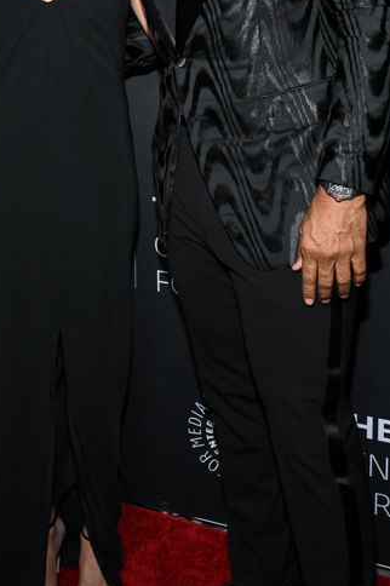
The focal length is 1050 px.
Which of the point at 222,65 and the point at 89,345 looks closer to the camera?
the point at 222,65

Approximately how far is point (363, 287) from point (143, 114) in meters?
0.70

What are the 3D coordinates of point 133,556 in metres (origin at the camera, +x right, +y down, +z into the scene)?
(-0.16, 0.67, 2.74)

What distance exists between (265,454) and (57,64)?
0.96 m

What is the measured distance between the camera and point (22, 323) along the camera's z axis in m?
2.30

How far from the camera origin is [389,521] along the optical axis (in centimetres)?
267

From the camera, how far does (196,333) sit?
2266 mm

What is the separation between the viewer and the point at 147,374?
2853mm

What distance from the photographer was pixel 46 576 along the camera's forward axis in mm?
2514

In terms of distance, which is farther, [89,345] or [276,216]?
[89,345]

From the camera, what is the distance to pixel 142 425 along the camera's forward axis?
291 cm

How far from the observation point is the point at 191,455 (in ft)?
9.42

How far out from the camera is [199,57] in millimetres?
1925

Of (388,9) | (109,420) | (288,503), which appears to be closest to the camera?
(388,9)

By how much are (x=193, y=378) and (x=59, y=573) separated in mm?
597

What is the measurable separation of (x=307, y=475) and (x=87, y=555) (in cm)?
77

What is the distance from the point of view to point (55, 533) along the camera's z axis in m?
2.62

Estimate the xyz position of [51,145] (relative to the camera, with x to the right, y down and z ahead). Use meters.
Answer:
(-0.30, -0.31, 2.19)

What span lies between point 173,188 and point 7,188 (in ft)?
1.23

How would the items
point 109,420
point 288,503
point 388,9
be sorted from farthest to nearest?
point 109,420 → point 288,503 → point 388,9

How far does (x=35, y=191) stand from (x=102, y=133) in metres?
0.19

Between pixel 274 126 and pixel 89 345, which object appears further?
pixel 89 345

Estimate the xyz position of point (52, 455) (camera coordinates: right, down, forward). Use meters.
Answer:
(-0.33, 0.37, 2.41)
